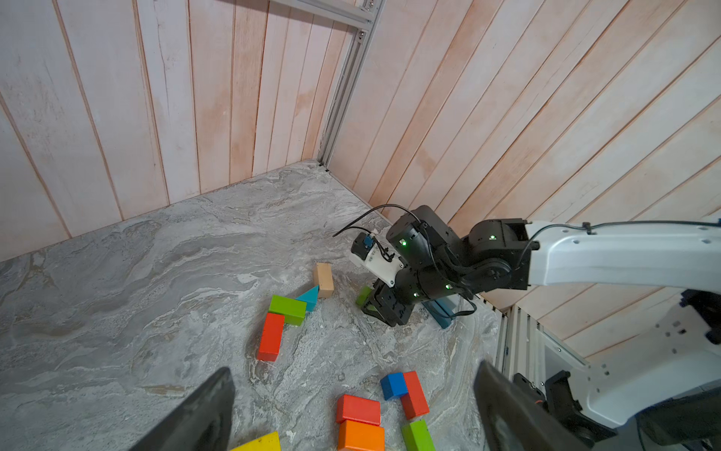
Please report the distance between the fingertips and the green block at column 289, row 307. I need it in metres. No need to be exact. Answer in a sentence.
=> Right now, the green block at column 289, row 307 is 0.36 metres from the gripper tips.
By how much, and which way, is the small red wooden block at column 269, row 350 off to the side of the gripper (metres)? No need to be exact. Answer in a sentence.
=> The side-to-side move that centers the gripper on the small red wooden block at column 269, row 350 is 0.13 metres left.
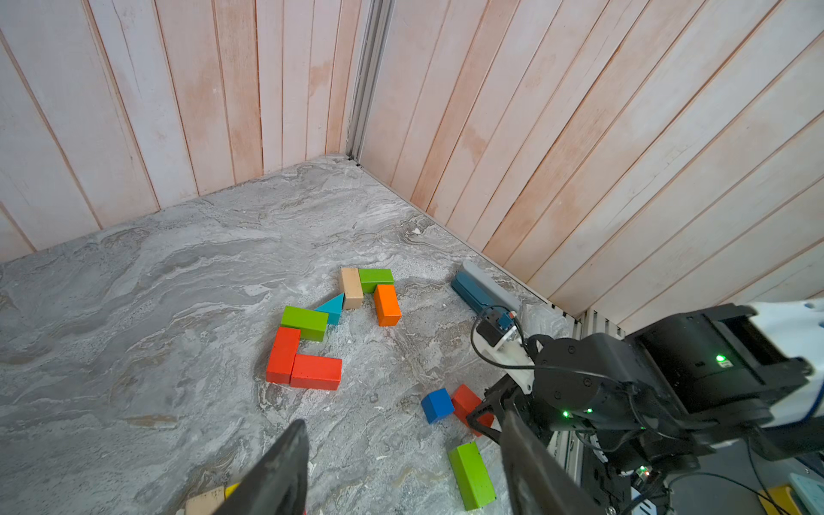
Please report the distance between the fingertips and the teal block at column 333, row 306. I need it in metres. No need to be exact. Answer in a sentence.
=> Right now, the teal block at column 333, row 306 is 0.35 metres from the gripper tips.
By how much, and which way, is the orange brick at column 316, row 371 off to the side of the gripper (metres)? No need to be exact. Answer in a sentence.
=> The side-to-side move that centers the gripper on the orange brick at column 316, row 371 is 0.11 metres left.
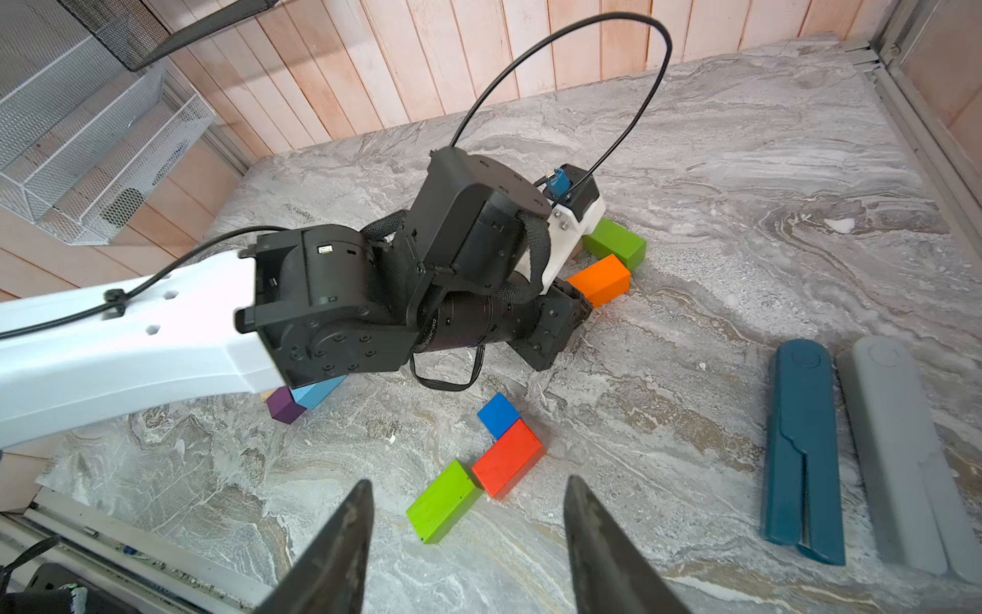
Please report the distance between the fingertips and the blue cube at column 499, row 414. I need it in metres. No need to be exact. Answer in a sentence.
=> Right now, the blue cube at column 499, row 414 is 0.23 metres from the gripper tips.
